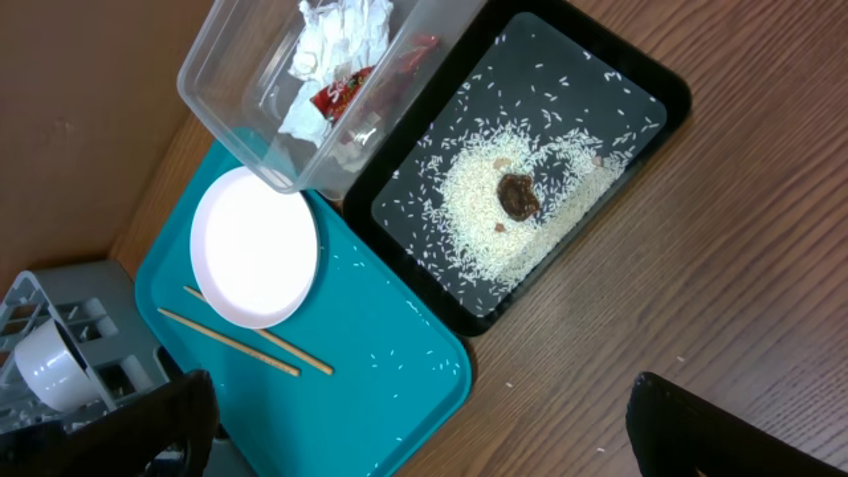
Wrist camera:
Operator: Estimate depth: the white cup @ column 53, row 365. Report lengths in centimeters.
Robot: Estimated at 48.2 cm.
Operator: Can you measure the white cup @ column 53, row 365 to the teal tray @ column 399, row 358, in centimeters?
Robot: About 39.5 cm, straight-line.
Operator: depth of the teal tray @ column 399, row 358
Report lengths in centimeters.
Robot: The teal tray @ column 399, row 358 sits about 44.9 cm away.
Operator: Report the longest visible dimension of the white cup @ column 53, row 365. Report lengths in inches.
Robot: It measures roughly 3.9 in.
